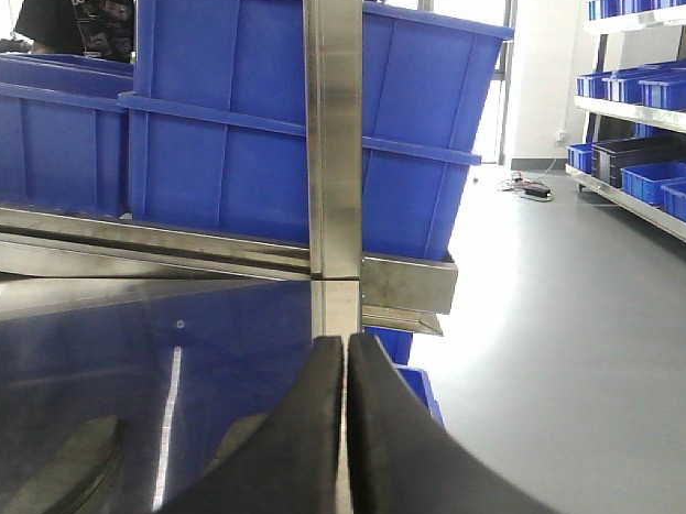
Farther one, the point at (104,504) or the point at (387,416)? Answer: the point at (104,504)
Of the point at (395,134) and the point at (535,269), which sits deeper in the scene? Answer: the point at (535,269)
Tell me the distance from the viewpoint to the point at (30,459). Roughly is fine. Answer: 0.37 m
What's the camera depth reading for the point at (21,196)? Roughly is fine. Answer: 0.78 m
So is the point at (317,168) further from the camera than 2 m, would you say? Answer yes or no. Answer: no
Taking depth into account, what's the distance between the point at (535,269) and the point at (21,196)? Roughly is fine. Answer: 2.78 m
